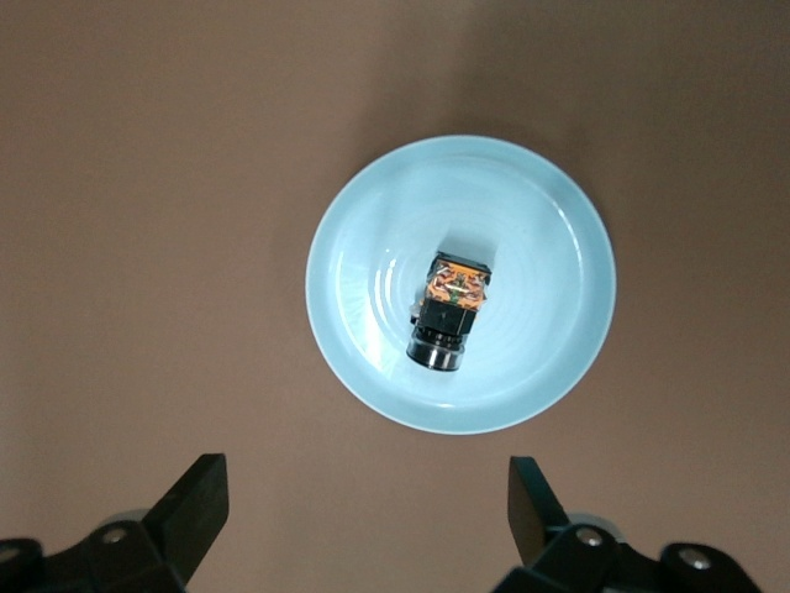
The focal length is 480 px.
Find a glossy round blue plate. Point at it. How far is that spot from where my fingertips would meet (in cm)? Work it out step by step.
Where the fingertips would meet: pixel (368, 482), depth: about 16.4 cm
Glossy round blue plate: pixel (478, 198), depth: about 28.5 cm
Ahead = object depth - fingertip depth = 28.5 - 16.4 = 12.1 cm
Right of the fingertips: about 5.8 cm
Down from the fingertips: about -12.4 cm
Distance = sqrt(ahead^2 + right^2 + down^2) = sqrt(12.1^2 + 5.8^2 + (-12.4)^2) = 18.3 cm
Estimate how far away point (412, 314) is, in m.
0.31
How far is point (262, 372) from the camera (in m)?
0.34
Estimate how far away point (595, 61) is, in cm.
26.7
